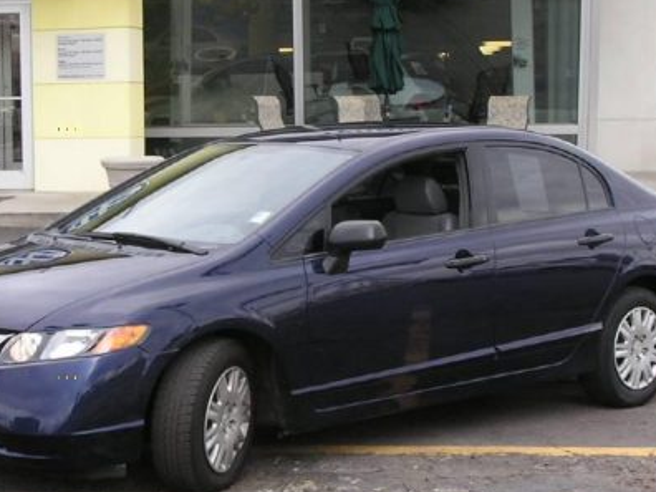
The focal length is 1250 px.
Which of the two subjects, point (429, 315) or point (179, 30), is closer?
point (429, 315)

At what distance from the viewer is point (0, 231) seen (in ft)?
44.5

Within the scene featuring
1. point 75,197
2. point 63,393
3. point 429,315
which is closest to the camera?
point 63,393

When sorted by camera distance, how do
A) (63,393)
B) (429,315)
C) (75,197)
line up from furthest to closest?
(75,197) → (429,315) → (63,393)

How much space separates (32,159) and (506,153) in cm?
1099

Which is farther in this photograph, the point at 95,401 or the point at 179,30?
the point at 179,30

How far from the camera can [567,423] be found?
21.6ft

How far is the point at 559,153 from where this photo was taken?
672 centimetres

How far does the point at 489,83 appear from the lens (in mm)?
18269

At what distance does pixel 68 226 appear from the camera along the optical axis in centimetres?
622

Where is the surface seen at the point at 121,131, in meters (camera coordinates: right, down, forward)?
(-2.67, -1.48, 15.97)

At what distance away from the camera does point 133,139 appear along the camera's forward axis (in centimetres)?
1620

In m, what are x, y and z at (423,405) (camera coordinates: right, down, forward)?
(0.45, 0.75, 6.00)

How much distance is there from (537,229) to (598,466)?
125 centimetres

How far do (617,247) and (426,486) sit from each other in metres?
1.93

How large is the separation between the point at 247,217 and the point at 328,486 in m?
1.25

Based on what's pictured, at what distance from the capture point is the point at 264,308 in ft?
17.4

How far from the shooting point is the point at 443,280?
5928 mm

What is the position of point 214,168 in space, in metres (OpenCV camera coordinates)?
(-0.57, -0.39, 6.28)

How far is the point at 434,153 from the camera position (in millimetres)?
6175

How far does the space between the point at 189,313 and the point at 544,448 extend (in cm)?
202

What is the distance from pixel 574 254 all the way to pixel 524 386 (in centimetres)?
72

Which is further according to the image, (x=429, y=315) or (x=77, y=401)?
(x=429, y=315)
